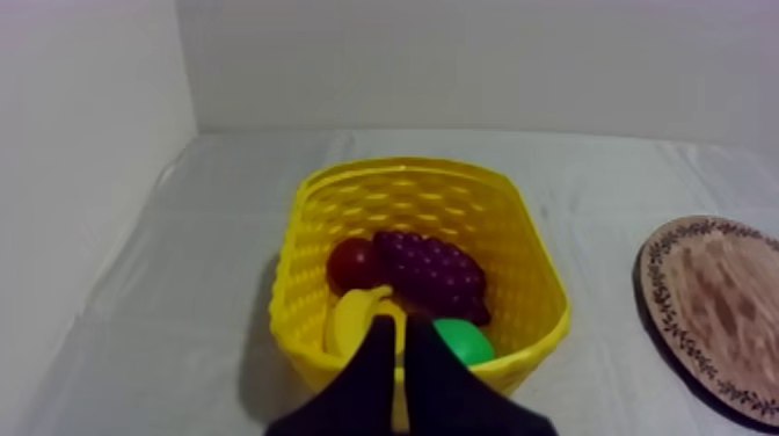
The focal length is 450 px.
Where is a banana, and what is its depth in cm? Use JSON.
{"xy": [352, 315], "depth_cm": 35.3}
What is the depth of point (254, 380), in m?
0.343
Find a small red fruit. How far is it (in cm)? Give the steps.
Pixel: (351, 261)
Edges: (326, 273), (376, 258)
Size in pixels = √((376 − 326)² + (273 − 258)²) = 52 px
Actual size ≈ 4.6 cm
Depth = focal length × actual size / size in pixels = 450 × 4.6 / 52 = 39.8 cm
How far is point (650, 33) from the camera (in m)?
0.574
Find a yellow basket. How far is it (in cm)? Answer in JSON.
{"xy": [400, 172], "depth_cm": 40.5}
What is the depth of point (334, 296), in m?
0.394
